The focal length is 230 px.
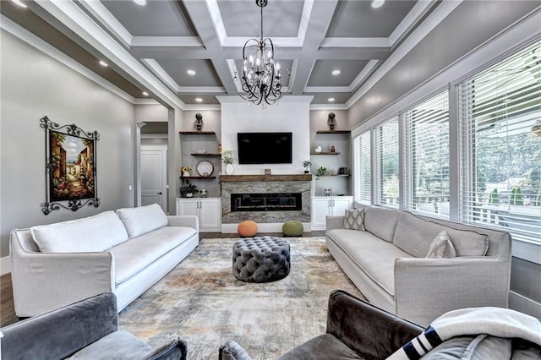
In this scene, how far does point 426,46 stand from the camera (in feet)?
9.56

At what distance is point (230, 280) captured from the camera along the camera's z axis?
9.34ft

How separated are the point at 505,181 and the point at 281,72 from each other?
3855 millimetres

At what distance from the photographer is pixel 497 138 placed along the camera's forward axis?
2.08 m

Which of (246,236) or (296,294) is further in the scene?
(246,236)

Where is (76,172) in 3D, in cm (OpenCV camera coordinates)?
(-349, -13, 412)

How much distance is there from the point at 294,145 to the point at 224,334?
4.62 metres

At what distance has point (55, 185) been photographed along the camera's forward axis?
371 centimetres

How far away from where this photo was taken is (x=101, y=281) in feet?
6.56

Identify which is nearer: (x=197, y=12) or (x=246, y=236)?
(x=197, y=12)

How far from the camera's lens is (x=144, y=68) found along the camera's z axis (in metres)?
4.11

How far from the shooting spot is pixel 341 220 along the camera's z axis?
3.96m

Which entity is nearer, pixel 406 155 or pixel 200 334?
pixel 200 334

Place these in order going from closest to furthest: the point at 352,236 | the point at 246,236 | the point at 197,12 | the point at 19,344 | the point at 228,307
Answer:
the point at 19,344 → the point at 228,307 → the point at 197,12 → the point at 352,236 → the point at 246,236

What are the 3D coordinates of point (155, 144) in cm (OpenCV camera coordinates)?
(-408, -125, 815)

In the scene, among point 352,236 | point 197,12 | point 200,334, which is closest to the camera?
point 200,334

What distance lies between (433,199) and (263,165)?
3709mm

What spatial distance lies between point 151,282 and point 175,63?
365 cm

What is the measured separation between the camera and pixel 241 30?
3.35 meters

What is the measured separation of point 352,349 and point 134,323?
1869mm

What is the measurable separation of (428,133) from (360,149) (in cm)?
253

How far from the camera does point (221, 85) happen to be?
17.1 feet

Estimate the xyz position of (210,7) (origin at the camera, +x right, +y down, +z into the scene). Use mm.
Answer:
(-725, -2102, 2783)
